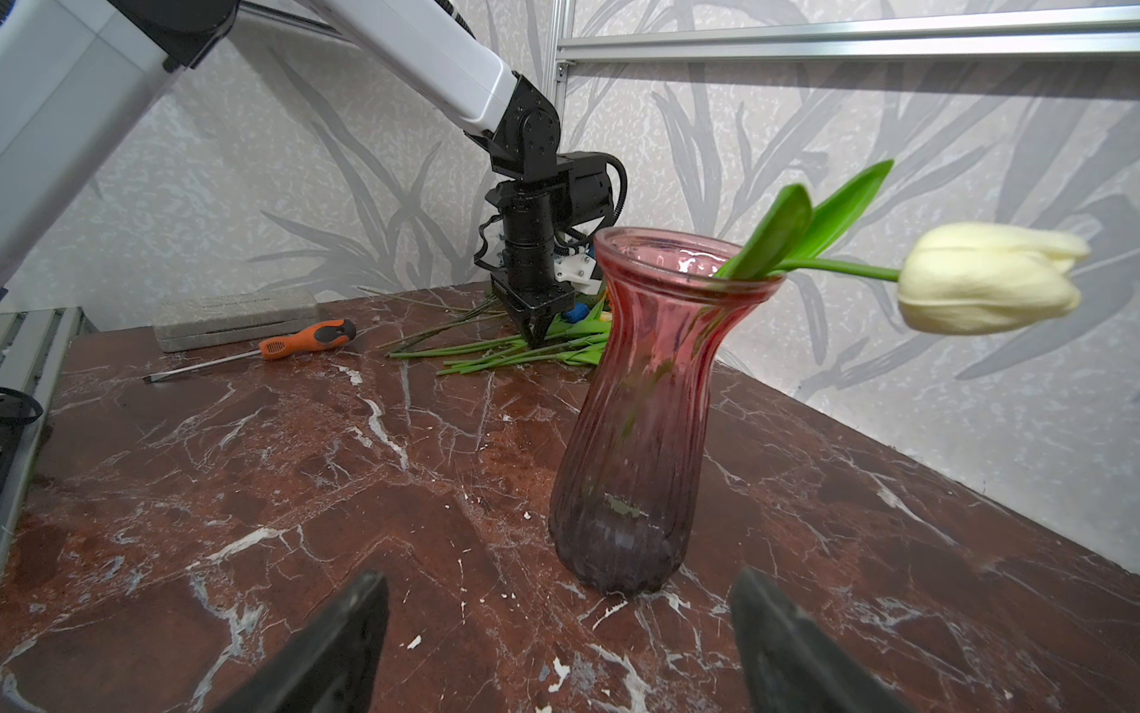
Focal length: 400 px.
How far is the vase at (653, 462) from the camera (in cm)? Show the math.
Real size ≈ 22.2 cm
Edge pixels: (632, 593), (692, 235)
Size in the image = √((692 − 632)² + (593 − 235)²) = 363 px
Distance = focal length × real size / size in the image = 400 × 22.2 / 363 = 24.5 cm
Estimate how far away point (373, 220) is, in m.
0.69
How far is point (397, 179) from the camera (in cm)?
69.4
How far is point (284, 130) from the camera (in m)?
0.57
